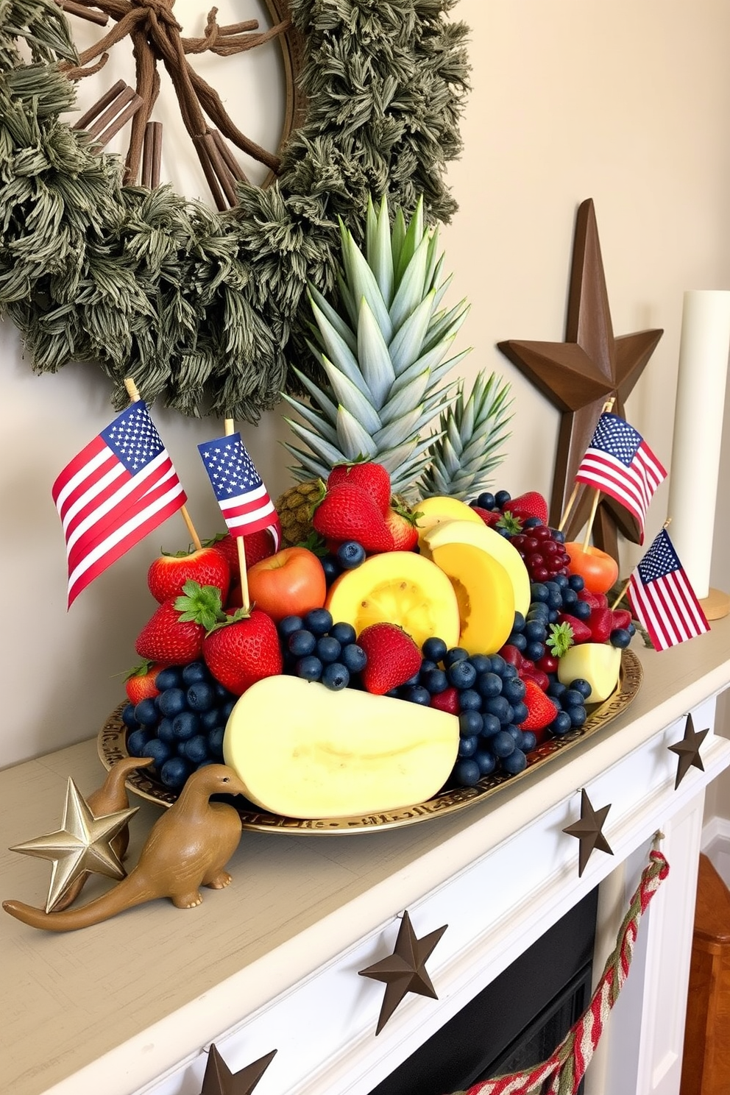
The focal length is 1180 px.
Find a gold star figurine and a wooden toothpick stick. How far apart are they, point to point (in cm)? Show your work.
Gold star figurine: pixel (78, 844), depth ≈ 75.5 cm
Wooden toothpick stick: pixel (241, 543), depth ≈ 87.3 cm
Gap across the image ≈ 21.5 cm
Depth gap = 87.3 − 75.5 = 11.8 cm
Total distance = √(gap across the image² + depth gap²) = √(21.5² + 11.8²) = 24.5 cm
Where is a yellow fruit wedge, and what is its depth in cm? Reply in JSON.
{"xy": [335, 749], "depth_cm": 83.7}
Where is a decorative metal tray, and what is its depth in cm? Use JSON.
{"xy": [395, 817], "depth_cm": 83.6}
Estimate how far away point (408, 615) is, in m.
0.928
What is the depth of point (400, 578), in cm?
92.3
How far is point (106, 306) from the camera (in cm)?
95.2
